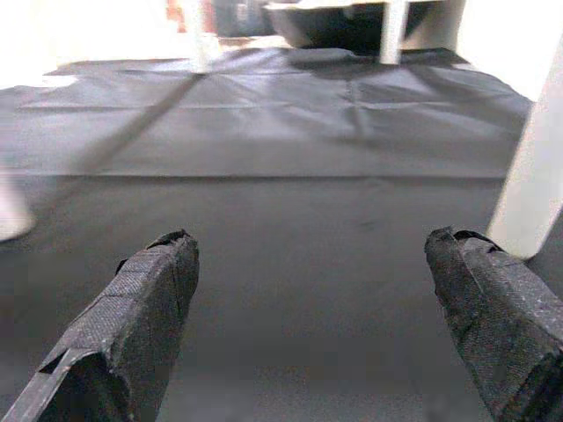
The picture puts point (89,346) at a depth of 2 inches.
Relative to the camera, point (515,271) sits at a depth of 3 inches.
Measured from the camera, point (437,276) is 4 inches away.
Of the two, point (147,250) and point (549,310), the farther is point (147,250).
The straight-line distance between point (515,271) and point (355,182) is 13 inches.
